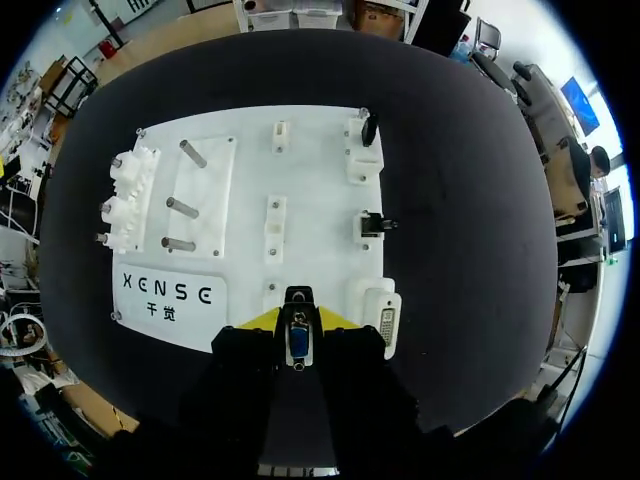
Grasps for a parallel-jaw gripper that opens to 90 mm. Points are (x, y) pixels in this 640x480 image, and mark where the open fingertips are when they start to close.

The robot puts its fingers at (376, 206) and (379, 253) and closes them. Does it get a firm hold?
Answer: Yes

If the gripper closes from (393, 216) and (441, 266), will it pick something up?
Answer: No

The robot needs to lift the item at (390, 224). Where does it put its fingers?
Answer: [[370, 205], [374, 254]]

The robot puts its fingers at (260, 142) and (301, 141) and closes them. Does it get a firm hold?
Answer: Yes

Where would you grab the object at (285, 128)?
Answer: [[263, 138], [299, 141]]

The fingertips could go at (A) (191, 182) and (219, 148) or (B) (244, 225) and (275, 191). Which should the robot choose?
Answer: A

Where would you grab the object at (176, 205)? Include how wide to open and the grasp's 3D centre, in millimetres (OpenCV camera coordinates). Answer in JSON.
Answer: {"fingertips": [[163, 160], [243, 145]], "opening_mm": 88, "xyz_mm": [-102, -76, 169]}

